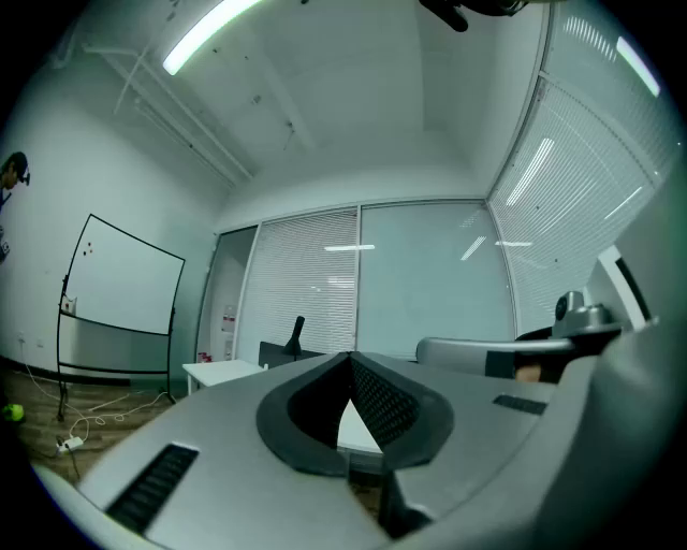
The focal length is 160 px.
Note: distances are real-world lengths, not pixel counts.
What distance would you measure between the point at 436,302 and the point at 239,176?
3.41m

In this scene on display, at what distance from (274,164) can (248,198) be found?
0.72 meters

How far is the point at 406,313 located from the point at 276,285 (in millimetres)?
1206

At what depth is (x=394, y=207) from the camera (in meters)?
1.45

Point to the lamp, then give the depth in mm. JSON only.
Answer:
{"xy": [296, 334], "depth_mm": 876}

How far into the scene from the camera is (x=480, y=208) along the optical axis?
3.999ft

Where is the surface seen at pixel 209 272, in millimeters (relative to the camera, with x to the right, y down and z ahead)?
(-1955, -27, 1940)

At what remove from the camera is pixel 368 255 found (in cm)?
137.8

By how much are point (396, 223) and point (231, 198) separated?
8.893 ft

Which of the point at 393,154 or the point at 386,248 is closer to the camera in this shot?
the point at 386,248

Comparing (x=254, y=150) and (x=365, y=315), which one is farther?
(x=254, y=150)

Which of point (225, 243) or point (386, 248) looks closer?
point (386, 248)

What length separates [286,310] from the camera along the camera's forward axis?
1.41 metres

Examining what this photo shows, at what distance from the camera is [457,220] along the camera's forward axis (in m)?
1.25

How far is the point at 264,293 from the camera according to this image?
1.52 metres

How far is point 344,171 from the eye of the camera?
174.3 centimetres

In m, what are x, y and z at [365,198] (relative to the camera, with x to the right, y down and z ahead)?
(0.202, -0.767, 1.537)

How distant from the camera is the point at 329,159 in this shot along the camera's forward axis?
189.8 centimetres
